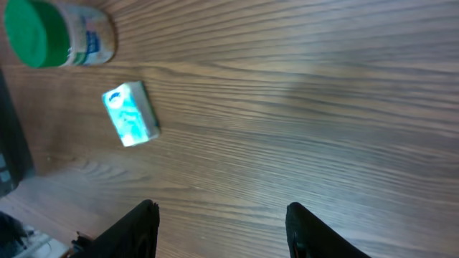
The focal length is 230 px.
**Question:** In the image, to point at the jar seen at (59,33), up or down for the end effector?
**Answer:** Looks like up.

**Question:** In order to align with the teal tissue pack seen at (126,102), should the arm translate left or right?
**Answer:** Pretty sure it's left.

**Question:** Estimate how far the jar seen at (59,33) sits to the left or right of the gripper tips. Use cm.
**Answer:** Should be 16.7 cm left.

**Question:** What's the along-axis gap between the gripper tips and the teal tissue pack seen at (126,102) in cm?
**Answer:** Approximately 19.1 cm.

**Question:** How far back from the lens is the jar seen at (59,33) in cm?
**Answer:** 22.8 cm or so.

